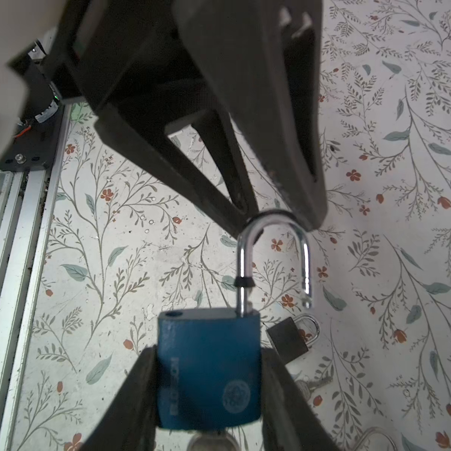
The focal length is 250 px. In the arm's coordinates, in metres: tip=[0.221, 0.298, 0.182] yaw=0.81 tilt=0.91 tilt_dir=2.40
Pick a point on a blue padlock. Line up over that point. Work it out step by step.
Blue padlock: pixel (209, 375)
Spot straight below the gripper: (210, 353)
Gap right in the picture ≈ 0.001 m
Gap up in the picture ≈ -0.003 m
Picture right, in the arm's axes = (cos(yaw), sin(yaw)) = (cos(0.81), sin(0.81)) = (0.689, 0.724)
Picture up, in the arm's axes = (-sin(yaw), cos(yaw)) = (-0.724, 0.689)
Move = gap right × picture right + gap up × picture up = 0.001 × (0.689, 0.724) + (-0.003) × (-0.724, 0.689) = (0.003, -0.001) m
New position = tip + move = (0.221, 0.298) + (0.003, -0.001) = (0.224, 0.297) m
Distance to move = √(0.003² + (-0.001)²) = 0.003 m
Already lined up (within 0.02 m)? 0.003 < 0.02, so yes
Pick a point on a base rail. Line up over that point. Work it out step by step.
Base rail: pixel (8, 241)
Spot straight below the gripper: (210, 353)
Gap right in the picture ≈ -0.240 m
Gap up in the picture ≈ 0.111 m
Picture right, in the arm's axes = (cos(yaw), sin(yaw)) = (cos(0.81), sin(0.81)) = (0.689, 0.724)
Picture up, in the arm's axes = (-sin(yaw), cos(yaw)) = (-0.724, 0.689)
Move = gap right × picture right + gap up × picture up = -0.240 × (0.689, 0.724) + 0.111 × (-0.724, 0.689) = (-0.246, -0.097) m
New position = tip + move = (0.221, 0.298) + (-0.246, -0.097) = (-0.025, 0.201) m
Distance to move = √((-0.246)² + (-0.097)²) = 0.264 m
Already lined up (within 0.02 m)? 0.264 ≥ 0.02, so no
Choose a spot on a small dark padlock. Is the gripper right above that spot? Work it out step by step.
Small dark padlock: pixel (288, 339)
Spot straight below the gripper: (210, 353)
Gap right in the picture ≈ 0.075 m
Gap up in the picture ≈ 0.010 m
Picture right, in the arm's axes = (cos(yaw), sin(yaw)) = (cos(0.81), sin(0.81)) = (0.689, 0.724)
Picture up, in the arm's axes = (-sin(yaw), cos(yaw)) = (-0.724, 0.689)
Move = gap right × picture right + gap up × picture up = 0.075 × (0.689, 0.724) + 0.010 × (-0.724, 0.689) = (0.044, 0.061) m
New position = tip + move = (0.221, 0.298) + (0.044, 0.061) = (0.265, 0.359) m
Distance to move = √(0.044² + 0.061²) = 0.075 m
Lined up (within 0.02 m)? 0.075 ≥ 0.02, so no
